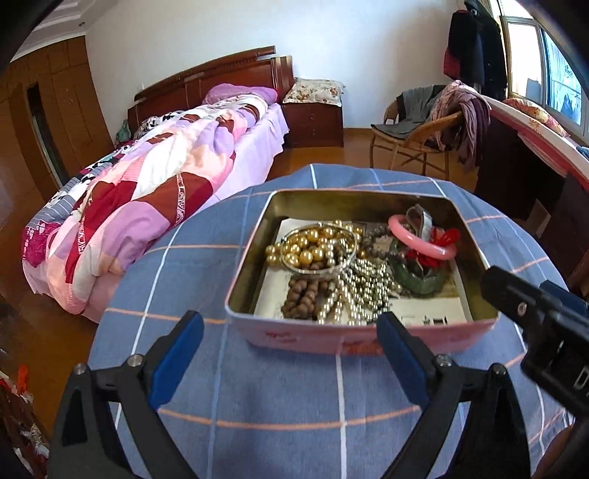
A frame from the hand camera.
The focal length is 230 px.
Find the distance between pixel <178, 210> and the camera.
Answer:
50.9 cm from the camera.
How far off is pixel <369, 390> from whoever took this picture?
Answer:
Depth: 12.7 cm.
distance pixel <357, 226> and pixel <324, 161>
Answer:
About 160.4 cm, straight-line.
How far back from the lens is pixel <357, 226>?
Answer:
23.8 cm or so.
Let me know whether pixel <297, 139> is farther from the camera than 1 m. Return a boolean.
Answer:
true
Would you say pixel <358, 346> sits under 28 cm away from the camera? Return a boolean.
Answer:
true
